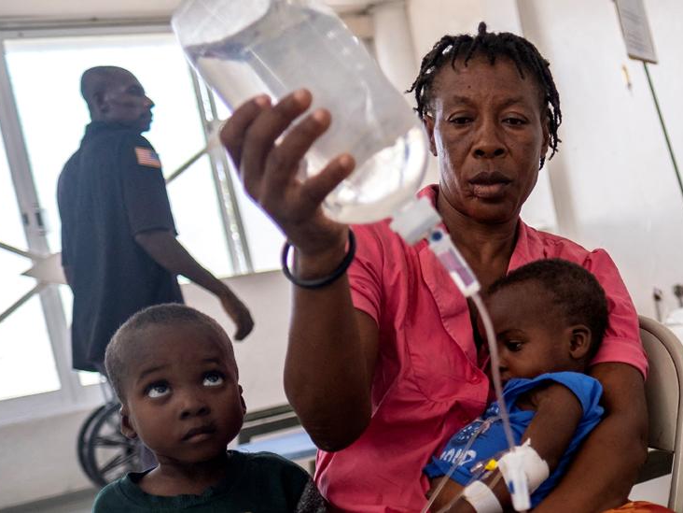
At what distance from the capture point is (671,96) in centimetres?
417

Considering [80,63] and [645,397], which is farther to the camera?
[80,63]

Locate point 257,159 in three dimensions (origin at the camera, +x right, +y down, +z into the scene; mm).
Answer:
(-68, -79, 704)

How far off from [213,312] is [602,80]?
8.67 ft

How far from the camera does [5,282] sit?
16.1 feet

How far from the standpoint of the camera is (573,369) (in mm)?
1180

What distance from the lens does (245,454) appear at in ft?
3.85

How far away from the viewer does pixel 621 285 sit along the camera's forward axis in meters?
1.24

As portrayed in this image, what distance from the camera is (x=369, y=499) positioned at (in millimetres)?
1046

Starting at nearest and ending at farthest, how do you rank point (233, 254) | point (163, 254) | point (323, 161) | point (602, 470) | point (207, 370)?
point (323, 161) → point (602, 470) → point (207, 370) → point (163, 254) → point (233, 254)

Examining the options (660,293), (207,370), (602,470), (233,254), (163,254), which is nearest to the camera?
(602,470)

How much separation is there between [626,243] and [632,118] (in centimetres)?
73

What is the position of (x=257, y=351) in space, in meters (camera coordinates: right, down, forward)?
(-0.52, 0.58, 5.28)

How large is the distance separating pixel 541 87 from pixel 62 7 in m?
4.44

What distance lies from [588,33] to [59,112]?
10.2ft

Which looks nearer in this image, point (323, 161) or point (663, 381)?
point (323, 161)

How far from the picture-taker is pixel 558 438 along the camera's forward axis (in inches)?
39.3

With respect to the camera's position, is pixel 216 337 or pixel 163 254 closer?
pixel 216 337

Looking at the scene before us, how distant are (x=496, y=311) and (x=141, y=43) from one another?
187 inches

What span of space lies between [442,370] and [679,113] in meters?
3.50

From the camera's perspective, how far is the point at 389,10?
19.5 feet

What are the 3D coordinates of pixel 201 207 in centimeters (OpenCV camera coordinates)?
(-88, -30, 540)

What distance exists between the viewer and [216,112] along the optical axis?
541 centimetres
